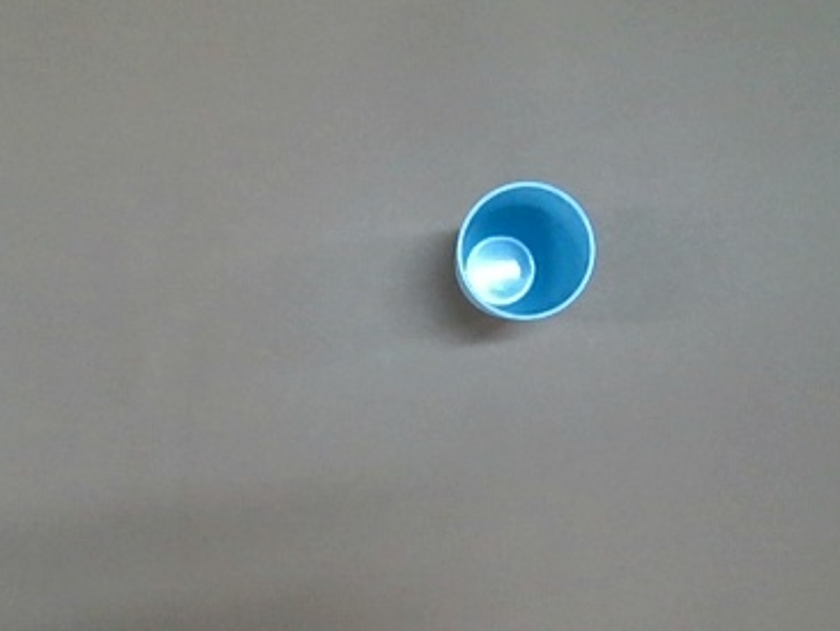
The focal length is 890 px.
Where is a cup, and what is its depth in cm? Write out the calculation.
Location: (523, 249)
Endpoints: (456, 251), (594, 251)
Apparent size = 594 - 456 = 138 px
Actual size ≈ 9.0 cm
Depth = focal length * actual size / apparent size = 890 * 9.0 / 138 = 58.0 cm
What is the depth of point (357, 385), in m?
0.620
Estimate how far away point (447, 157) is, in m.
0.606
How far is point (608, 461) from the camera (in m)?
0.623
